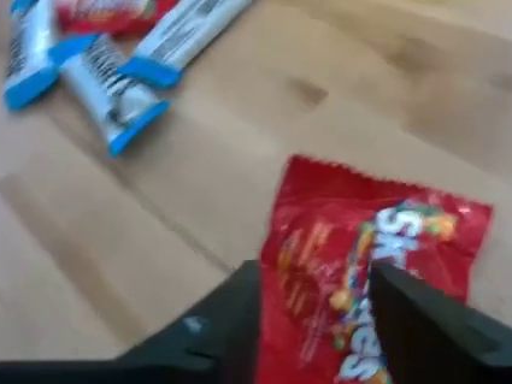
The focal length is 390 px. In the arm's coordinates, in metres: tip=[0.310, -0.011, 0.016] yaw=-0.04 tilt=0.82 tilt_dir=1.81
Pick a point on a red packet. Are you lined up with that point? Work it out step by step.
Red packet: pixel (353, 218)
Going straight down, the gripper lands at: (338, 297)
Error right in the picture ≈ 0.007 m
Error up in the picture ≈ 0.027 m
Picture right, in the arm's axes = (cos(yaw), sin(yaw)) = (cos(-0.04), sin(-0.04)) = (0.999, -0.040)
Picture up, in the arm's axes = (-sin(yaw), cos(yaw)) = (0.040, 0.999)
Move = error right × picture right + error up × picture up = 0.007 × (0.999, -0.040) + 0.027 × (0.040, 0.999) = (0.008, 0.027) m
Goal = tip + move = (0.310, -0.011) + (0.008, 0.027) = (0.318, 0.016) m
Length of the move = √(0.008² + 0.027²) = 0.028 m
Lined up (within 0.02 m)? 0.028 ≥ 0.02, so no
